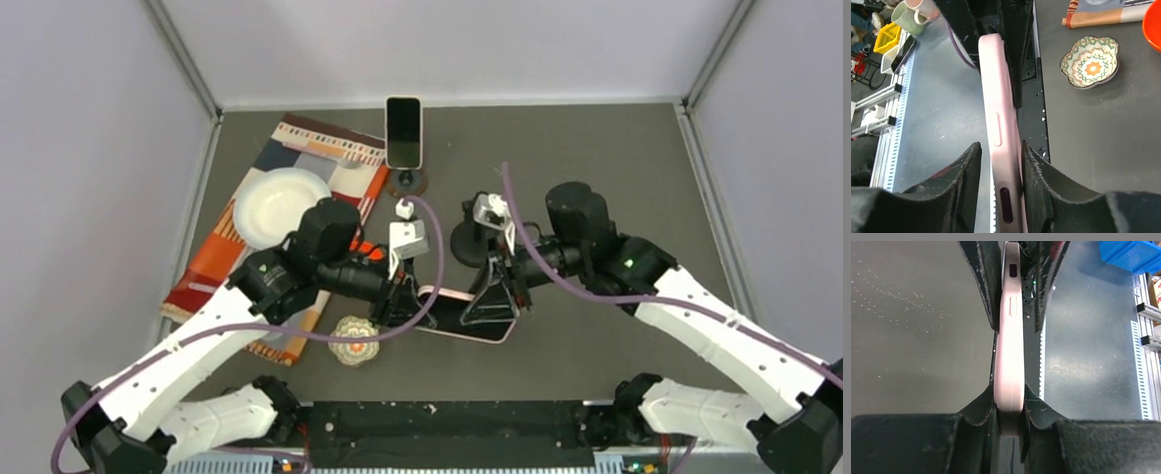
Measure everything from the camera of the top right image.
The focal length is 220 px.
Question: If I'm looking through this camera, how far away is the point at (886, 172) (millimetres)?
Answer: 653 mm.

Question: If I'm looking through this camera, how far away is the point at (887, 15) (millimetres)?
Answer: 2855 mm.

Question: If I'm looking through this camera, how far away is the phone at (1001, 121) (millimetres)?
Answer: 117 mm.

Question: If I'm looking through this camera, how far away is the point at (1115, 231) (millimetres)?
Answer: 31 mm.

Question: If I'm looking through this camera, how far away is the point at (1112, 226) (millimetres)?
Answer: 32 mm.

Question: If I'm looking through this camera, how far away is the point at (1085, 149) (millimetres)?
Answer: 363 mm.

